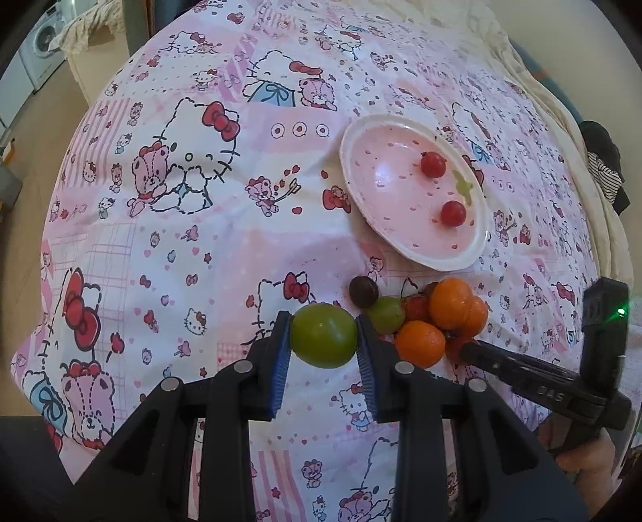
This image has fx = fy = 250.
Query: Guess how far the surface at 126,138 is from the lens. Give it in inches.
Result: 6.2
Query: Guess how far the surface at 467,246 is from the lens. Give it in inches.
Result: 9.6
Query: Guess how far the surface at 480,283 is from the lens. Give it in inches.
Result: 9.6
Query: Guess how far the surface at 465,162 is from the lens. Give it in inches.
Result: 10.8
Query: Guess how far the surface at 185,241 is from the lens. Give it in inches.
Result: 6.2
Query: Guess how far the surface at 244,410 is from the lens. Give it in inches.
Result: 2.4
